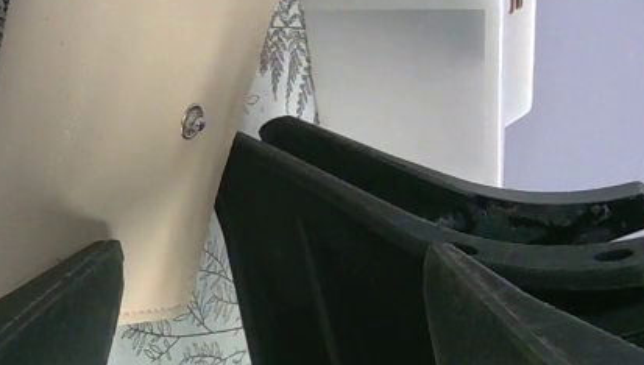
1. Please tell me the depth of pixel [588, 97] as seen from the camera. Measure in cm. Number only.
74.1
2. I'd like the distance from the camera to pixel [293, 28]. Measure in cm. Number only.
26.3
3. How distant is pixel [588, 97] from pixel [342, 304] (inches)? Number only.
25.5
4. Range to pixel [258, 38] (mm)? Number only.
181
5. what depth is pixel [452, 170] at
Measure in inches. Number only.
10.9
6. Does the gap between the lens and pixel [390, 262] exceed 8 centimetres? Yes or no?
yes
